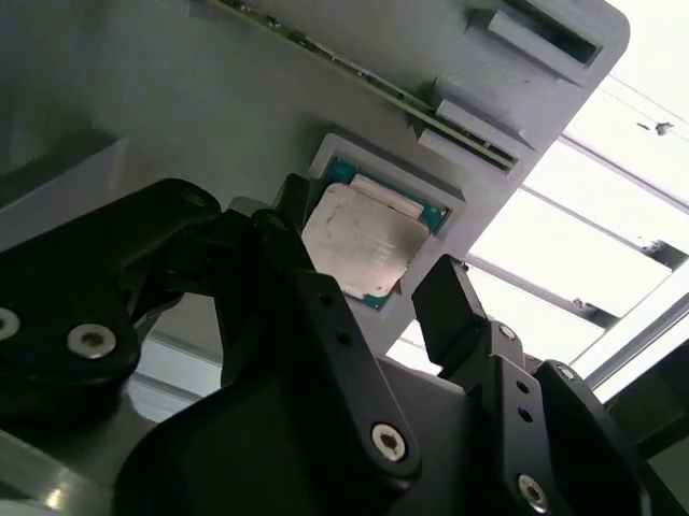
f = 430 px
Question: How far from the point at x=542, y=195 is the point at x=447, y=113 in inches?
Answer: 2.7 inches

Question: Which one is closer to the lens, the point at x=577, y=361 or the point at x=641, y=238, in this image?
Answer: the point at x=641, y=238

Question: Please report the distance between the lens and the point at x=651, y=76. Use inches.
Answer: 5.8 inches

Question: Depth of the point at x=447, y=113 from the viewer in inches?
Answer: 5.1 inches

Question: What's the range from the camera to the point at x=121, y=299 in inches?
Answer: 2.8 inches

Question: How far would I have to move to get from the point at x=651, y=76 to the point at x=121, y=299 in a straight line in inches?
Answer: 7.0 inches

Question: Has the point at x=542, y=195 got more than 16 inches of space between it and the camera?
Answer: no

